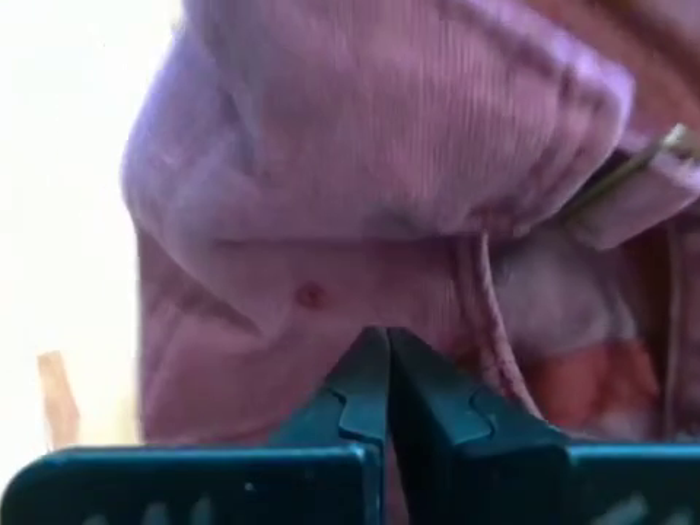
(1) Camera-to-spot at pixel (355,123) range? Answer in millimetres. Use a full sentence.
Solution: In this image, the depth of the spot at pixel (355,123) is roughly 88 mm.
(2) What's the camera depth reading for the spot at pixel (624,283)? Answer in millimetres. Use a full sentence.
Solution: Looking through the camera, the spot at pixel (624,283) is about 107 mm away.
(3) Could you estimate how far the spot at pixel (257,330) is from the camera? Answer in millimetres. Use a full sentence.
Solution: Measured from the camera, the spot at pixel (257,330) is 113 mm away.
(4) How far is it from the spot at pixel (624,283) over to the spot at pixel (194,159)? Answer in millimetres. Use a full sentence.
Solution: From the spot at pixel (624,283) to the spot at pixel (194,159) it is 99 mm.
(5) quick q: the spot at pixel (59,241) under 300 mm from the cam?
Solution: yes
(6) From where the camera sits, does the spot at pixel (32,336) lie nearer than the spot at pixel (162,502)?
Solution: no
(7) Distance from the spot at pixel (355,123) to the spot at pixel (32,336)? Answer in millimetres. Use a full sentence.
Solution: A straight line from the spot at pixel (32,336) to the spot at pixel (355,123) would be 140 mm long.
